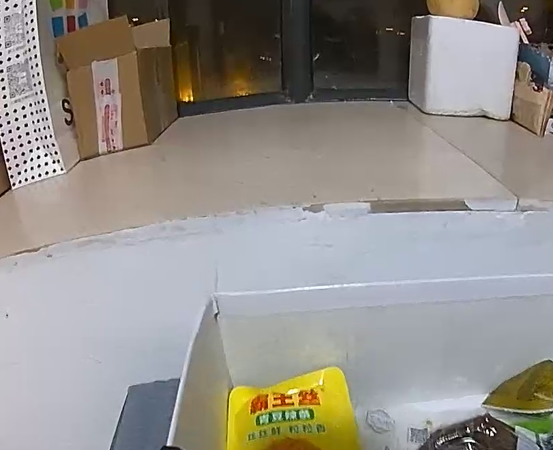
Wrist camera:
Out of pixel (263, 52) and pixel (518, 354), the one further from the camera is pixel (263, 52).
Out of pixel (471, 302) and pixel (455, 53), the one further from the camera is pixel (455, 53).
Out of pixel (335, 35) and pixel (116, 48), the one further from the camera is pixel (335, 35).
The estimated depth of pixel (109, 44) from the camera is 21.6 in.
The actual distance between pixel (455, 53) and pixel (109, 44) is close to 20.8 in.
